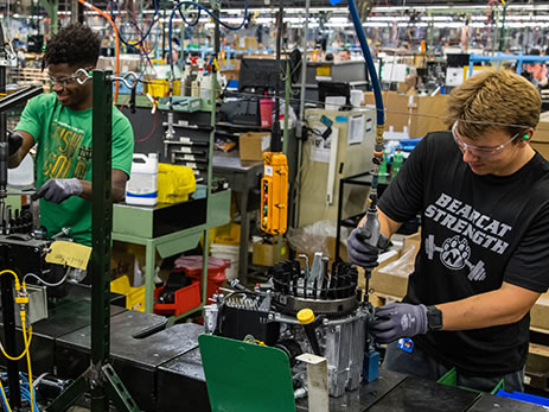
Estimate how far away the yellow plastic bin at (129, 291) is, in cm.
360.3
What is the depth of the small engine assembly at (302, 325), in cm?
144.4
